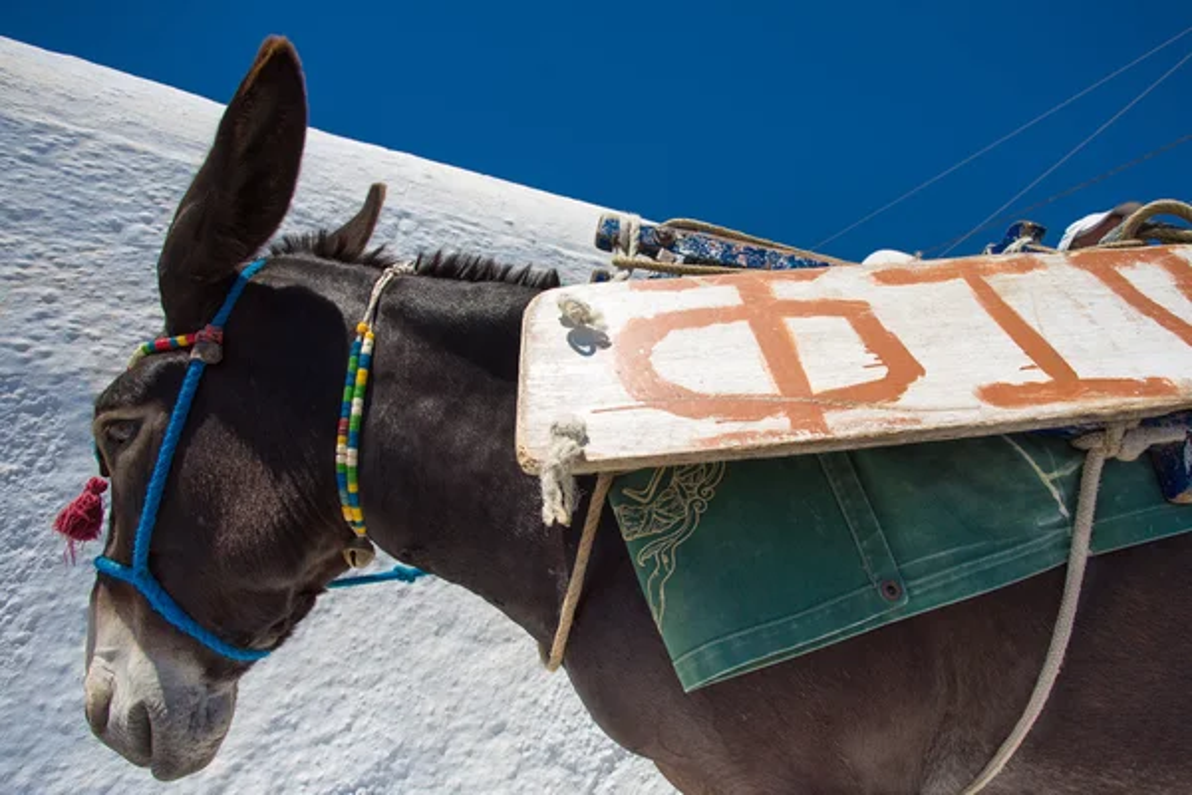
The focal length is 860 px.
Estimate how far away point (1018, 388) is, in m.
0.530
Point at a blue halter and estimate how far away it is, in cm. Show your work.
Location: (155, 493)
Edge pixels: (199, 640), (247, 267)
Apparent span = sqrt((247 - 199)**2 + (640 - 267)**2) = 376 px
Physical span ~ 32.0 cm
Distance = focal length * physical span / apparent span = 860 * 32.0 / 376 = 73.2 cm
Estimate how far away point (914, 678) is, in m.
0.558
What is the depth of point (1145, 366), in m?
0.541
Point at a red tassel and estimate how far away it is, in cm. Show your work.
Location: (82, 515)
Edge pixels: (70, 557), (100, 477)
Apparent span = sqrt((100 - 70)**2 + (557 - 477)**2) = 85 px
Physical span ~ 8.5 cm
Distance = focal length * physical span / apparent span = 860 * 8.5 / 85 = 86.0 cm
